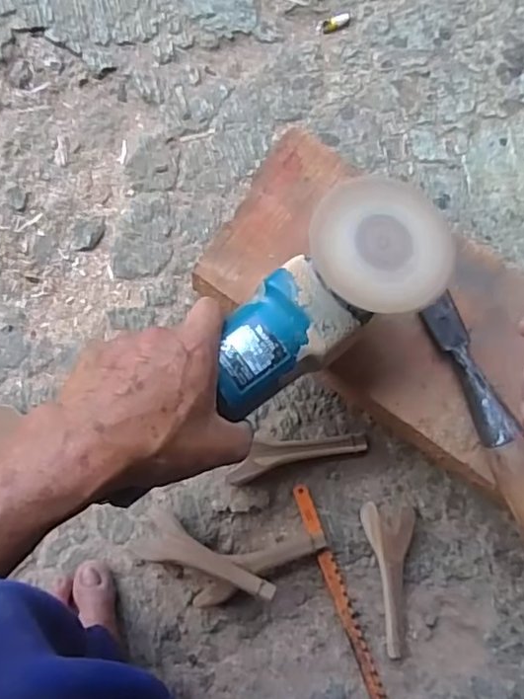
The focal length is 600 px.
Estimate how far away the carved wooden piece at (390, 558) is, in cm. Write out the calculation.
Opposite edges: (403, 506), (391, 659)
True span ~ 12.6 cm
Apparent span = sqrt((403 - 391)**2 + (659 - 506)**2) = 153 px
Depth = focal length * true span / apparent span = 600 * 12.6 / 153 = 49.4 cm
